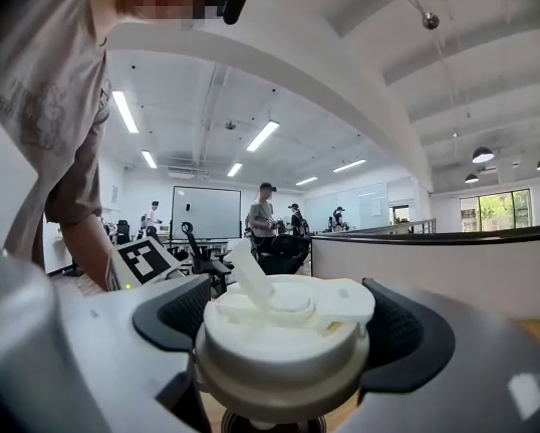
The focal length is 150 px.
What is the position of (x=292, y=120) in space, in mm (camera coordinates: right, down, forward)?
(551, -2516, 3505)

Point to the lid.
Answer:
(287, 344)

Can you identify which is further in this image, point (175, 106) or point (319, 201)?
point (319, 201)

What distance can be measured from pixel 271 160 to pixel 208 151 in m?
2.46

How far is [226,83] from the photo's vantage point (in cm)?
217.9

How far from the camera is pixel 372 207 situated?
4.64 m

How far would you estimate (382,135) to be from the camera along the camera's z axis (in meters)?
1.51

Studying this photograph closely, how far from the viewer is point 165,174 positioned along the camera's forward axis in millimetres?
5089

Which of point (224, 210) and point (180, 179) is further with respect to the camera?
point (180, 179)

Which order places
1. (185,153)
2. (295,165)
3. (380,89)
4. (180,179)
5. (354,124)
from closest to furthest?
1. (354,124)
2. (380,89)
3. (185,153)
4. (180,179)
5. (295,165)

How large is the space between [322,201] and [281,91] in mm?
4659

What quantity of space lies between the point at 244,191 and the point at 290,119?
3.81 meters

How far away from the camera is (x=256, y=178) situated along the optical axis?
6598 mm

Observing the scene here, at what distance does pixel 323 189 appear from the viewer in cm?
630.3

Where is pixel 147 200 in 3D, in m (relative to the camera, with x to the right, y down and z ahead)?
(-4.466, -0.524, 4.769)

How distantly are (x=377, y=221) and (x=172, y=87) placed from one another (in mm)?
6639

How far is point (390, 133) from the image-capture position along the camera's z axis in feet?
5.45

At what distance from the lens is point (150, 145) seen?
12.958ft
